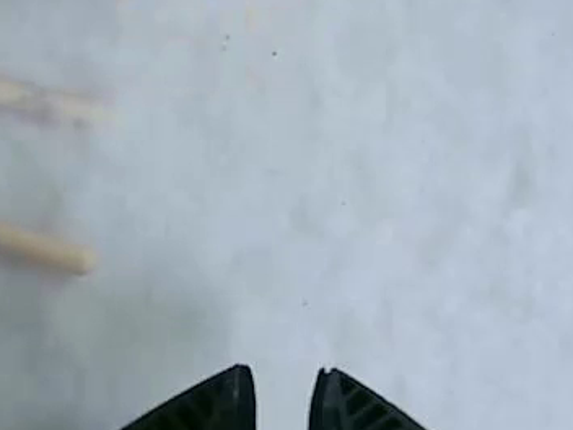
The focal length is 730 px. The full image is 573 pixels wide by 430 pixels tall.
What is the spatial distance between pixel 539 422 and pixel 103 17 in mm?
182

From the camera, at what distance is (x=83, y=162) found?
0.204 m

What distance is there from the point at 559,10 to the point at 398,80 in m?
0.073

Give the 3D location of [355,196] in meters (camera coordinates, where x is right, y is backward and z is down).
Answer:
(0.021, -0.227, -0.006)

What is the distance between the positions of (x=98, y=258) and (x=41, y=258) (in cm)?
1.5

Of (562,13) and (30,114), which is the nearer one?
(30,114)

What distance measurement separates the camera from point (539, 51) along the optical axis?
0.261 metres

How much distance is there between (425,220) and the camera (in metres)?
0.234

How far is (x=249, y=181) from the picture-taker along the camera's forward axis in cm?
21.7

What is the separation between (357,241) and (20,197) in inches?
3.84

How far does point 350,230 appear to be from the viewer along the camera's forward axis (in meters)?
0.225

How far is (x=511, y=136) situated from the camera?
251 millimetres

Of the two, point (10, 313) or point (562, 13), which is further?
point (562, 13)

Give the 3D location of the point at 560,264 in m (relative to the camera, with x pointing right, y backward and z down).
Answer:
(0.093, -0.248, 0.017)

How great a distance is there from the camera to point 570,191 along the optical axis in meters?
0.255

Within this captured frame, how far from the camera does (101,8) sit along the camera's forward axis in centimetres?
21.2

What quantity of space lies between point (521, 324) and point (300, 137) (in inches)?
3.73

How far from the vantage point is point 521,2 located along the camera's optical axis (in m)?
0.262

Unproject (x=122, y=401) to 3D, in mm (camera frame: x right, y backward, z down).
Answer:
(-44, -196, 50)

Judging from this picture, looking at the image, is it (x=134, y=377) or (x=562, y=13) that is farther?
(x=562, y=13)

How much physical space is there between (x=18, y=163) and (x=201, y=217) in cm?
5.1
